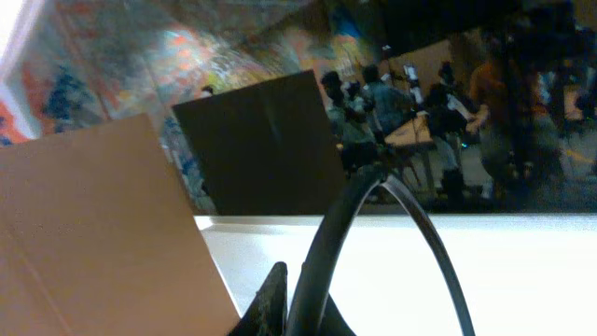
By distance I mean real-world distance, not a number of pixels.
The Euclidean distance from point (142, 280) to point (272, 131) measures 0.56 meters.
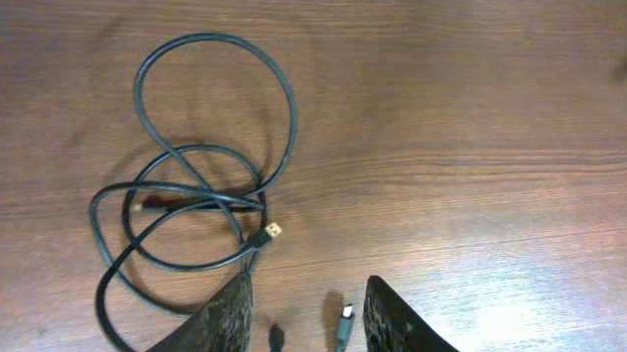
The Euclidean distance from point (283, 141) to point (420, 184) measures 0.15 meters.
